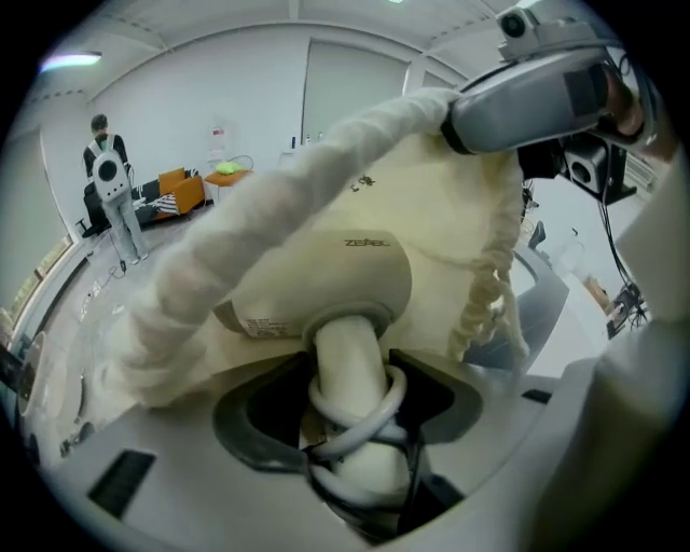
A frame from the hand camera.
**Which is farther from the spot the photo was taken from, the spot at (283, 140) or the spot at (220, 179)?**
The spot at (283, 140).

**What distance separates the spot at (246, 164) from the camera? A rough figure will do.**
1.9 meters.

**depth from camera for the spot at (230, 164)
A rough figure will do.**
1.4 meters.

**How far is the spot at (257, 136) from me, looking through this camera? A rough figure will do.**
1.7 meters.

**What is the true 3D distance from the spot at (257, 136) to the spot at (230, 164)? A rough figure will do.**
0.7 meters.

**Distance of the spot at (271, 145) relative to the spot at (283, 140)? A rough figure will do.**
0.2 meters.

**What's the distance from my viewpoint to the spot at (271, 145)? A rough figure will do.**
1.8 meters.

